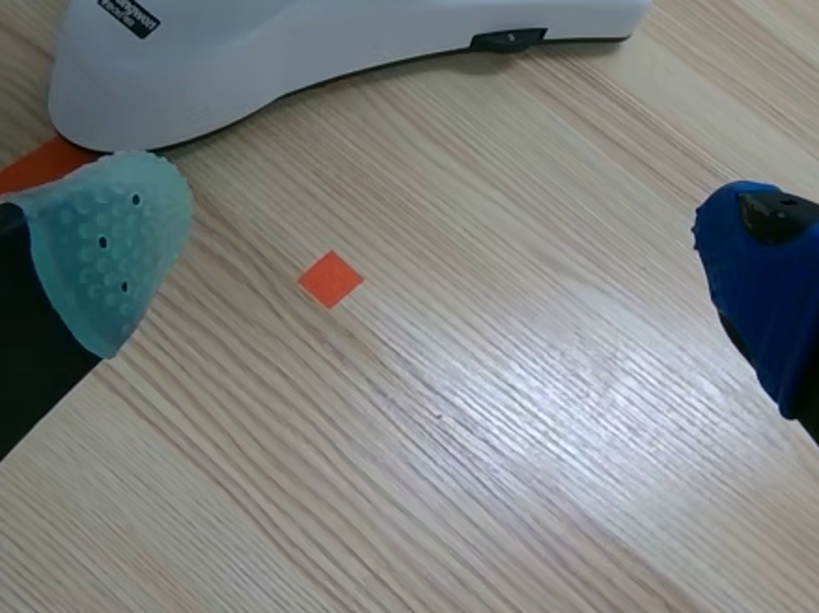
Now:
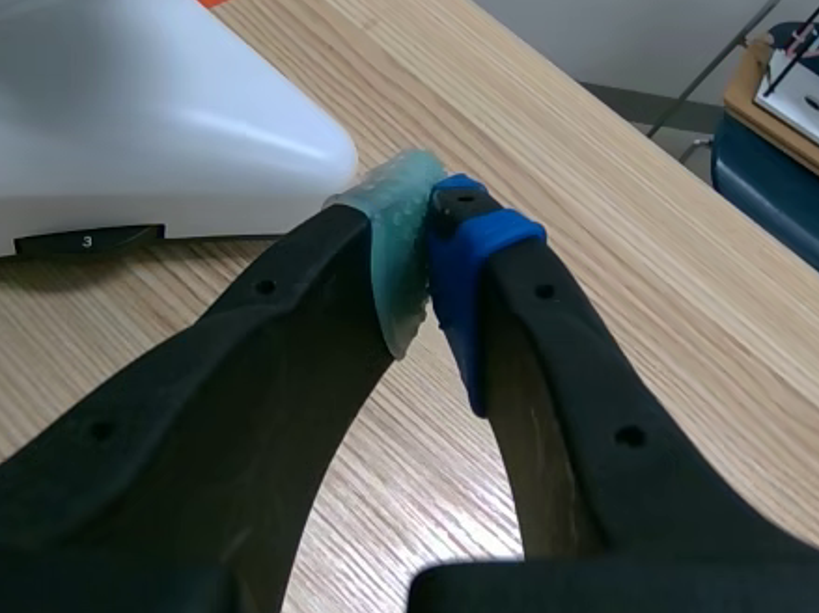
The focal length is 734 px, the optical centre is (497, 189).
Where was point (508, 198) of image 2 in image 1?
[725, 21]
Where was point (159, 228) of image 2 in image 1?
[543, 31]
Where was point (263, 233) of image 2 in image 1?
[596, 37]
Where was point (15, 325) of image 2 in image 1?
[469, 92]
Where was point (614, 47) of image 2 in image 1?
out of view
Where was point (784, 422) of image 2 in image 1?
out of view
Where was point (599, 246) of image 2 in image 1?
[791, 54]
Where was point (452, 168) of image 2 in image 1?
[686, 2]
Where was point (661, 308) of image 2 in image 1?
out of view
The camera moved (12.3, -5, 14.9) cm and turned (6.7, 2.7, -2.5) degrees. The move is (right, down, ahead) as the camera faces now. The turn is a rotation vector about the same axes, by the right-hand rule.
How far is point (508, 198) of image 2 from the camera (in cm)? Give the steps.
Same point in image 1: (725, 21)
Lens distortion: small
Corrected for the turn = (725, 21) rotated by (-6.7, -2.7, 2.5) degrees = (689, 120)
Disparity in x = 689 − 508 = 181 px
Pixels from centre = 689 − 497 = 192 px
Depth = (focal length × move right − pixels from centre × move ahead) ÷ disparity = (734 × 12.3 − 192 × 14.9) ÷ 181 = (9028.2 − 2860.8) ÷ 181 = 6167.4 ÷ 181 = 34.1 cm
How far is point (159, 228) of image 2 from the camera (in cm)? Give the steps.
Same point in image 1: (543, 31)
Lens distortion: small
Corrected for the turn = (543, 31) rotated by (-6.7, -2.7, 2.5) degrees = (513, 121)
Disparity in x = 513 − 159 = 354 px
Pixels from centre = 513 − 497 = 16 px
Depth = (focal length × move right − pixels from centre × move ahead) ÷ disparity = (734 × 12.3 − 16 × 14.9) ÷ 354 = (9028.2 − 238.4) ÷ 354 = 8789.8 ÷ 354 = 24.8 cm
